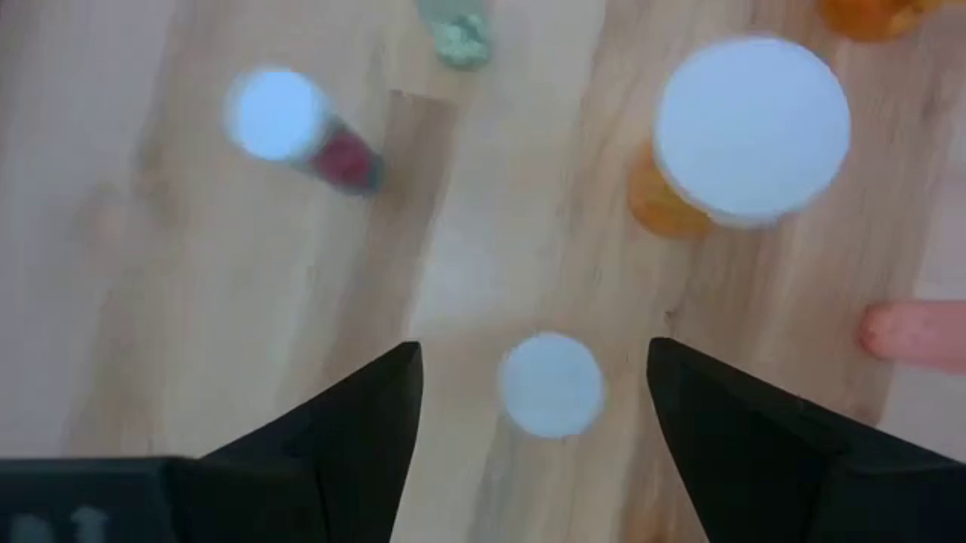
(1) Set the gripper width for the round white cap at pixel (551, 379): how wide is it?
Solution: Around 2.6 cm across.
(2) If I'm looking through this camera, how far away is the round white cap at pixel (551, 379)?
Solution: 12.7 cm.
